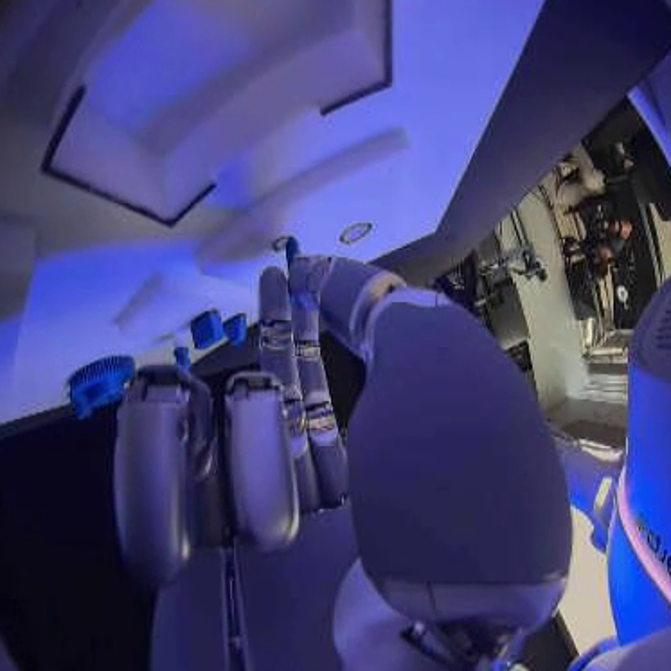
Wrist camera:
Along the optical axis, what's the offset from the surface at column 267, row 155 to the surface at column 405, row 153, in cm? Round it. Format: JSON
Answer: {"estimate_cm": 3}
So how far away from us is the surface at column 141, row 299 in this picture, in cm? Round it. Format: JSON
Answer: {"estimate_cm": 12}
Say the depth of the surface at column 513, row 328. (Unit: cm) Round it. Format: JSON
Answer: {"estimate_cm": 123}
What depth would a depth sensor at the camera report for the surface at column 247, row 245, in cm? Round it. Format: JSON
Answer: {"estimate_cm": 12}
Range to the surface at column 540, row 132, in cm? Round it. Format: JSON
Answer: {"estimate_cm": 11}
